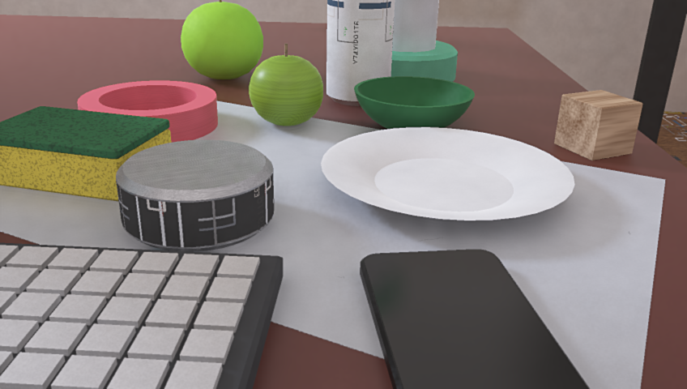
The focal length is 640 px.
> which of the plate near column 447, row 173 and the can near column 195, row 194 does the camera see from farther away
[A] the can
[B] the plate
[B] the plate
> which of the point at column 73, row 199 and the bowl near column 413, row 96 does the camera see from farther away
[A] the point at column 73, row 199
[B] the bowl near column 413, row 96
[B] the bowl near column 413, row 96
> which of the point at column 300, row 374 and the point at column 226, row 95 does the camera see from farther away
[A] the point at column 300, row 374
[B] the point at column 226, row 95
[B] the point at column 226, row 95
